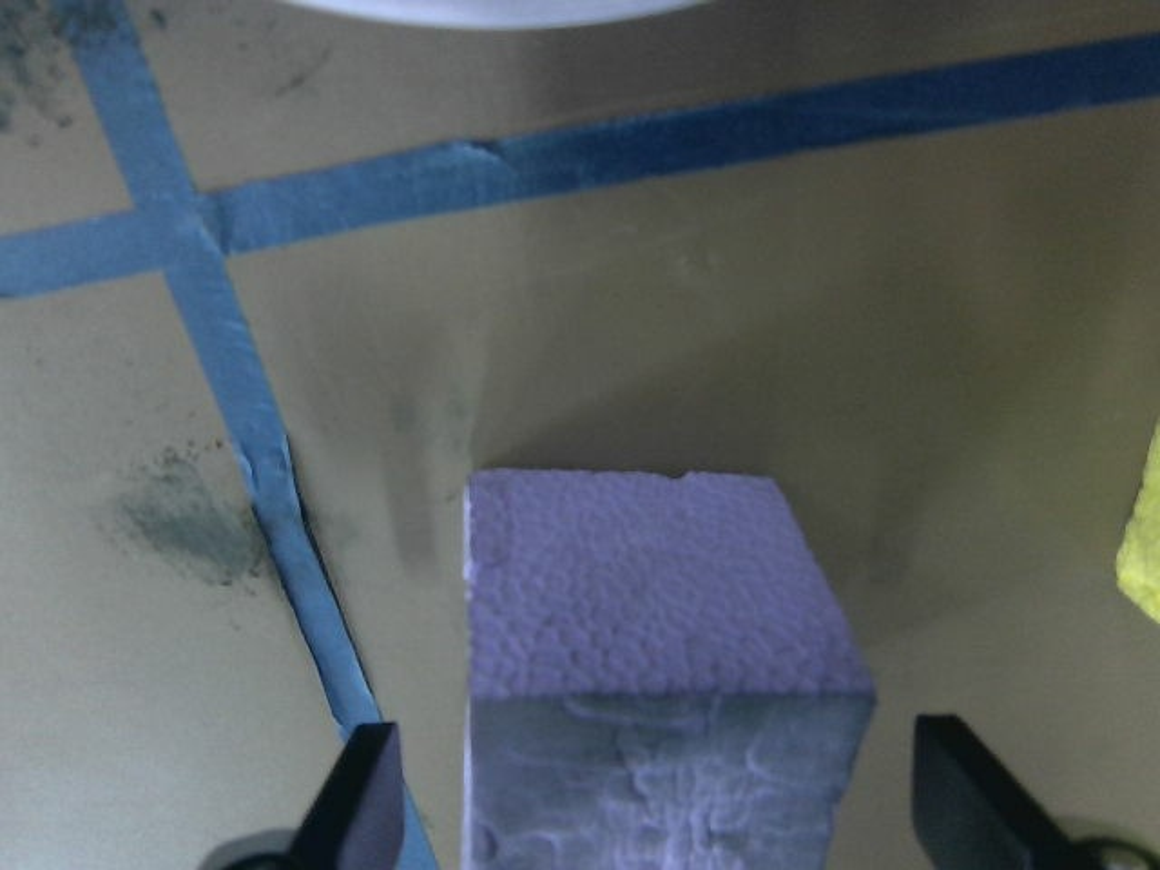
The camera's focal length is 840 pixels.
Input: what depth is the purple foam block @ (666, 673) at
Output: 0.113 meters
